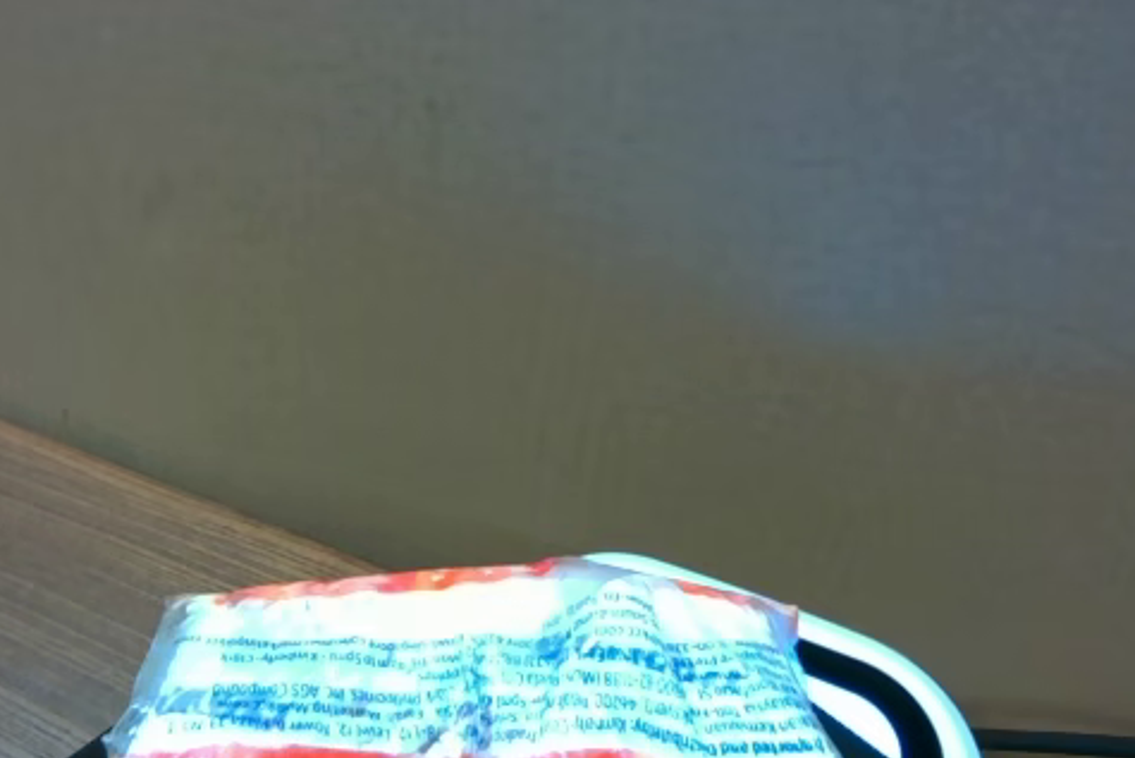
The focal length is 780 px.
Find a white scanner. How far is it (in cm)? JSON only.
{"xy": [899, 685], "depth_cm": 15.5}
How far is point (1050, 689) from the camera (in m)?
0.201
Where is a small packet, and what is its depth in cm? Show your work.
Pixel: (474, 708)
Endpoints: (127, 704), (808, 704)
Size in the image = 808 - 127 = 681 px
Actual size ~ 6.0 cm
Distance = focal length * actual size / size in the image = 780 * 6.0 / 681 = 6.9 cm
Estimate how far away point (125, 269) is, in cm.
28.1
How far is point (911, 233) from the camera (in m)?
0.165
